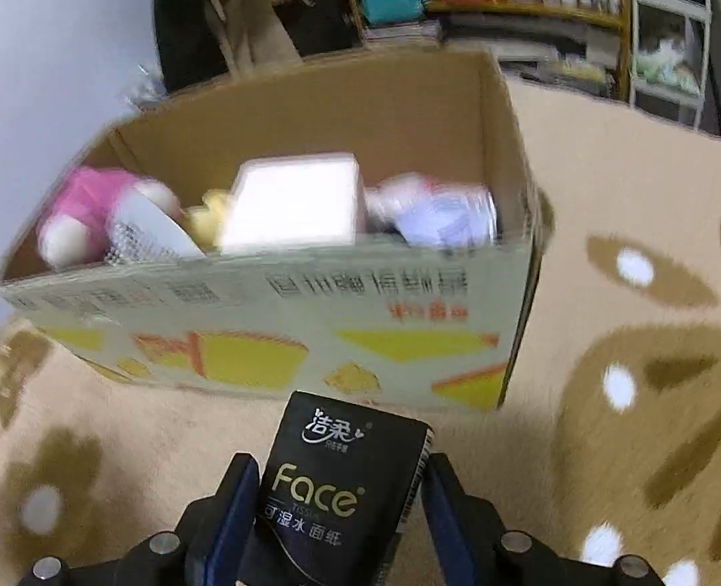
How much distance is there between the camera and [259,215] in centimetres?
15.5

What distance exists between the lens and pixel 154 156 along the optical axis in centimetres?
24.9

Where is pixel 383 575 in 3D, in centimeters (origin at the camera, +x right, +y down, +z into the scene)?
(0.7, 7.3, 9.0)

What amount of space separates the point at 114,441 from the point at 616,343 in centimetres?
29.6

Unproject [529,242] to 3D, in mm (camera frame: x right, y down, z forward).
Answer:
(43, -14, 98)

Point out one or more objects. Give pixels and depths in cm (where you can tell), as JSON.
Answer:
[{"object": "glossy black tissue pack", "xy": [339, 520], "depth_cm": 9.6}, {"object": "fluffy rug", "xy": [643, 550]}]

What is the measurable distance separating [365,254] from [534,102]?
0.383m

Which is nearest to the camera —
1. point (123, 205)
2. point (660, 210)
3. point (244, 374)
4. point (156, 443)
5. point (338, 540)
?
point (338, 540)

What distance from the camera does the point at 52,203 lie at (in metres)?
0.195

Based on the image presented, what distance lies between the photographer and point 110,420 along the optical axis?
0.725ft

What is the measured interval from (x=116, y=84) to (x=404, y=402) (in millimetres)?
1253

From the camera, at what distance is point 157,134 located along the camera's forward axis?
0.771ft

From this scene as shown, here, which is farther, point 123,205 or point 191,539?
point 123,205

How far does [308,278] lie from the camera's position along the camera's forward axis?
0.115 metres

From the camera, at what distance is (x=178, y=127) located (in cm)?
23.2

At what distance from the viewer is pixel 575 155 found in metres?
0.299

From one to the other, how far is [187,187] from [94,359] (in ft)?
0.442

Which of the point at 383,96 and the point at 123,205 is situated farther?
the point at 383,96
